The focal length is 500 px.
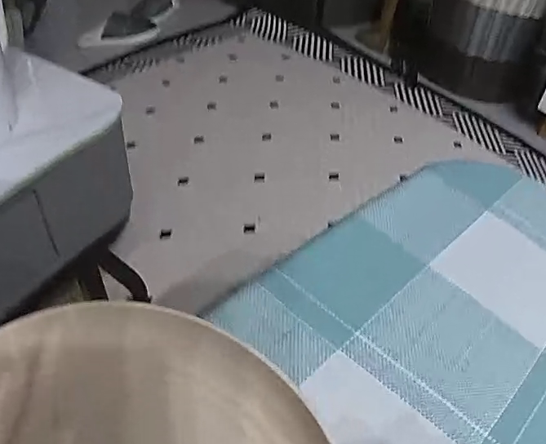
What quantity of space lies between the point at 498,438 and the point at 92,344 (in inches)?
6.63

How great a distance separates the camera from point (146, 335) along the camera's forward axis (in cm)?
18.4

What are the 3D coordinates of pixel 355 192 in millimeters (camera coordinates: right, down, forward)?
(161, -61, 993)

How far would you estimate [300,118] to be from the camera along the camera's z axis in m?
1.19

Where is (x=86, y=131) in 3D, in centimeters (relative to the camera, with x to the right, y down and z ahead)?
(-19.2, -10.2, 48.9)

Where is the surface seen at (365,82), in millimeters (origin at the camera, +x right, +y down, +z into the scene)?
(239, -404, 1364)

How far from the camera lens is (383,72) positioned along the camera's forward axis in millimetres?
1427

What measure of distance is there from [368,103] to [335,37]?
1.419 feet

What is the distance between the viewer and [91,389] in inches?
7.02

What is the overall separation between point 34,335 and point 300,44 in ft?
4.89

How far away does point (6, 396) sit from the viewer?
17.1 centimetres

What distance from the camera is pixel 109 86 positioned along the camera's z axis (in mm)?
1314

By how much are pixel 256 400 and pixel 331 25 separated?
164.1cm

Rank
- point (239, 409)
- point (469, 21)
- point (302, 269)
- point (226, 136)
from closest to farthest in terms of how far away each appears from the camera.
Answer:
point (239, 409)
point (302, 269)
point (226, 136)
point (469, 21)

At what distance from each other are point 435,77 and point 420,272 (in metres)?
1.30

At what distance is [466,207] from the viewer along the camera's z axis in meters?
0.28

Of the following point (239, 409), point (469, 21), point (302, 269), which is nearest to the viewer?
point (239, 409)

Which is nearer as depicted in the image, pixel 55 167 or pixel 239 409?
pixel 239 409

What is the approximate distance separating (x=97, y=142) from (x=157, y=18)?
1325 millimetres

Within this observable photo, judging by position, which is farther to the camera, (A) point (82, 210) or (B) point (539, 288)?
(A) point (82, 210)

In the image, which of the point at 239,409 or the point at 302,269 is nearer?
the point at 239,409

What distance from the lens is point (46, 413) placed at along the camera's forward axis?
17.2cm

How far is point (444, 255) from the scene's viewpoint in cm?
24.9
